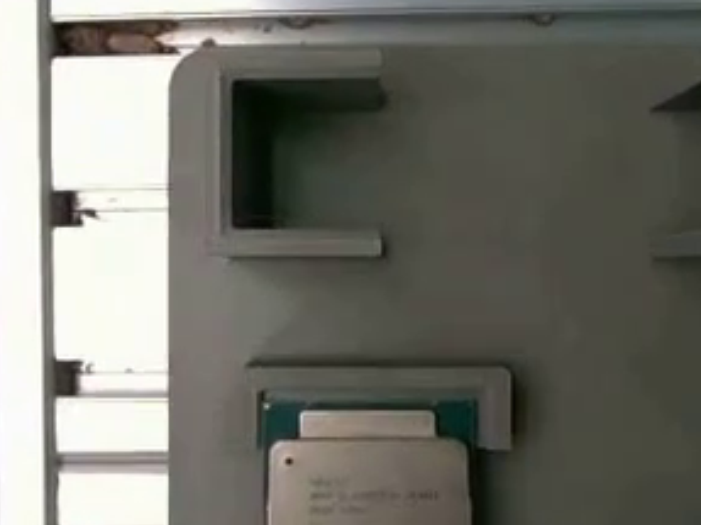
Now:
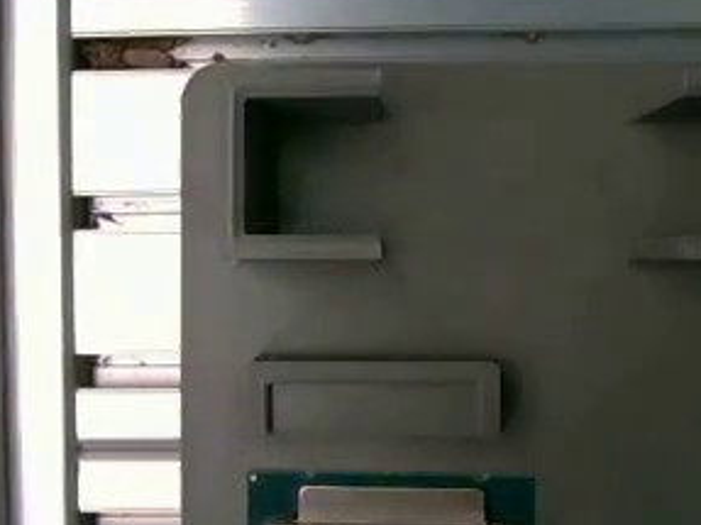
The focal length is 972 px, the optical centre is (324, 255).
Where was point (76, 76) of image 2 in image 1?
[57, 63]
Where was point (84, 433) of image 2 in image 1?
[64, 445]
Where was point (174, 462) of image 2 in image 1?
[162, 477]
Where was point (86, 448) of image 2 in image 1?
[67, 460]
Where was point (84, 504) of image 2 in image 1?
[65, 520]
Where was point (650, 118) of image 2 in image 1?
[674, 104]
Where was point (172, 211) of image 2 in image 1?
[159, 207]
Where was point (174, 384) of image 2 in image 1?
[162, 393]
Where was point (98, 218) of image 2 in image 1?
[82, 215]
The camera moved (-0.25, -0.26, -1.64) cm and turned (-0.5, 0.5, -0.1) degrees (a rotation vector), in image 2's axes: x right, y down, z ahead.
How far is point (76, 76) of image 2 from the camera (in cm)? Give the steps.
Match in image 1: (57, 63)
Lens distortion: small
With the camera's turn undone = (57, 63) rotated by (0.5, -0.5, 0.1) degrees = (48, 53)
Disparity in x = 48 - 76 = -28 px
Pixels from centre = 48 - 324 = -276 px
Depth = (focal length × move right - pixels from centre × move ahead) / disparity = (972 × (-0.25) - (-276) × (-1.64)) / (-28) = (-243 - 452.64) / (-28) = -695.64 / (-28) = 24.8 cm
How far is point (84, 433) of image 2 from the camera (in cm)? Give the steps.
Match in image 1: (64, 445)
Lens distortion: small
With the camera's turn undone = (64, 445) rotated by (0.5, -0.5, 0.1) degrees = (55, 436)
Disparity in x = 55 - 84 = -29 px
Pixels from centre = 55 - 324 = -269 px
Depth = (focal length × move right - pixels from centre × move ahead) / disparity = (972 × (-0.25) - (-269) × (-1.64)) / (-29) = (-243 - 441.16) / (-29) = -684.16 / (-29) = 23.6 cm
